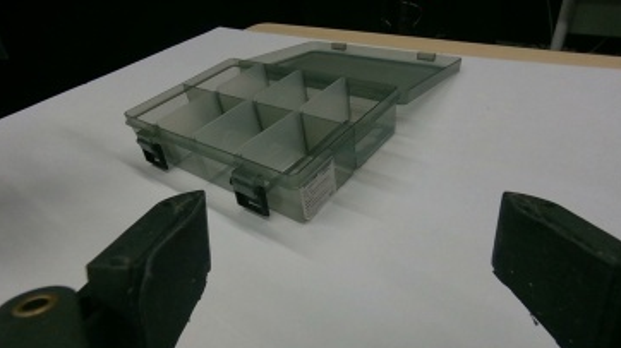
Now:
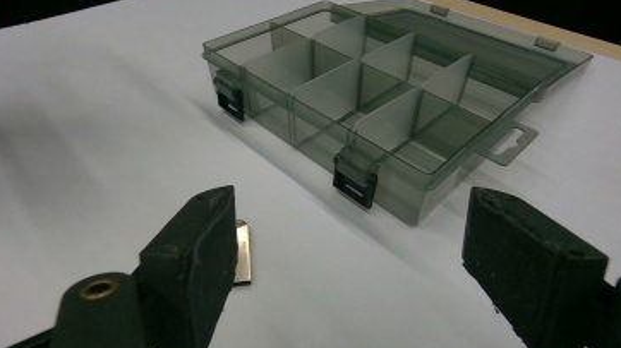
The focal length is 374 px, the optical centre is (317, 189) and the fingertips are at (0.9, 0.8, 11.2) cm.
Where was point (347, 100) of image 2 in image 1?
[251, 134]
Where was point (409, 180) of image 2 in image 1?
[285, 185]
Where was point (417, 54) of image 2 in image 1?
[309, 85]
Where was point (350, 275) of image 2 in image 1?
[251, 271]
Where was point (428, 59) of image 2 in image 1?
[318, 87]
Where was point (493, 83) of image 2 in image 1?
[368, 95]
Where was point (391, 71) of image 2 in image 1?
[282, 103]
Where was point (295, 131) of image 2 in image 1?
[206, 167]
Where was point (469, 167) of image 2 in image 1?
[349, 166]
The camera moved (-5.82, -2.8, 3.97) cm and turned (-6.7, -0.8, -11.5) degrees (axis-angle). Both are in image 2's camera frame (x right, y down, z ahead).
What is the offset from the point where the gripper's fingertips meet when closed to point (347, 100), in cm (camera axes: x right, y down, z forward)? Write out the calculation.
Match in image 1: (251, 134)
Lens distortion: small
Without the rotation = (251, 134) rotated by (6.7, 0.8, 11.5) degrees = (272, 77)
Shift in x = 272 - 347 = -75 px
Pixels from centre = 272 - 317 = -45 px
Depth = (focal length * move right - pixels from centre * move ahead) / shift = (374 * (-5.82) - (-45) * 3.97) / (-75) = (-2176.68 - (-178.65)) / (-75) = -1998.03 / (-75) = 26.6 cm
Right of the camera = (x - centre x) * depth / focal length = (347 - 317) * 26.6 / 374 = 2.1 cm
Down from the camera = (y - centre y) * depth / focal length = (100 - 189) * 26.6 / 374 = -6.3 cm
From the fingertips = (right, down, depth) - fingertips = (2.1, -6.3, 26.6) - (0.9, 0.8, 11.2) = (1.2, -7.1, 15.4) cm
If I closed now, would that point be between the fingertips? no
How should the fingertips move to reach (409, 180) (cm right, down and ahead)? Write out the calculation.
Match in image 1: (285, 185)
Lens distortion: small
Without the rotation = (285, 185) rotated by (6.7, 0.8, 11.5) degrees = (296, 135)
Shift in x = 296 - 409 = -113 px
Pixels from centre = 296 - 317 = -21 px
Depth = (focal length * move right - pixels from centre * move ahead) / shift = (374 * (-5.82) - (-21) * 3.97) / (-113) = (-2176.68 - (-83.37)) / (-113) = -2093.31 / (-113) = 18.5 cm
Right of the camera = (x - centre x) * depth / focal length = (409 - 317) * 18.5 / 374 = 4.6 cm
Down from the camera = (y - centre y) * depth / focal length = (180 - 189) * 18.5 / 374 = -0.4 cm
From the fingertips = (right, down, depth) - fingertips = (4.6, -0.4, 18.5) - (0.9, 0.8, 11.2) = (3.7, -1.2, 7.3) cm
If I closed now, would that point be between the fingertips? no
